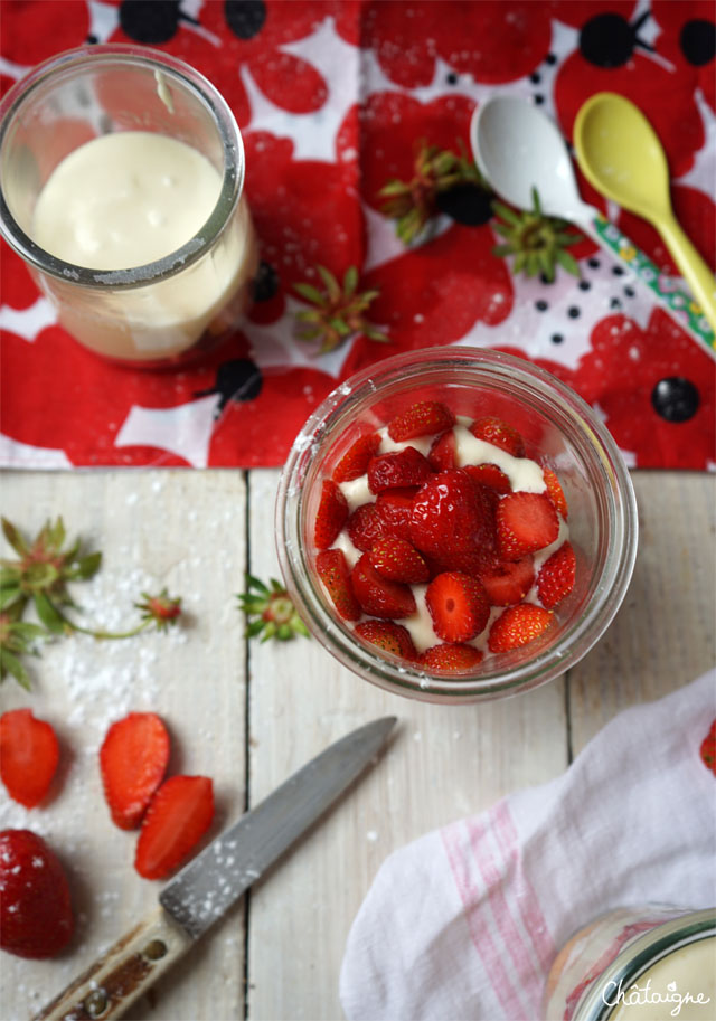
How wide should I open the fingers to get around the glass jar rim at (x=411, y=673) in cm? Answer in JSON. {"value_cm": 8.8}
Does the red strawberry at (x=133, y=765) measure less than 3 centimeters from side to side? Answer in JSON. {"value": true}
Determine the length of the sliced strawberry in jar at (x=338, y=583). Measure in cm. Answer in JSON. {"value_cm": 1.9}
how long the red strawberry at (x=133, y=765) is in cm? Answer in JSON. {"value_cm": 3.3}
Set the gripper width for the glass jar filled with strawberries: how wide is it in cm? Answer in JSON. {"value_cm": 8.9}
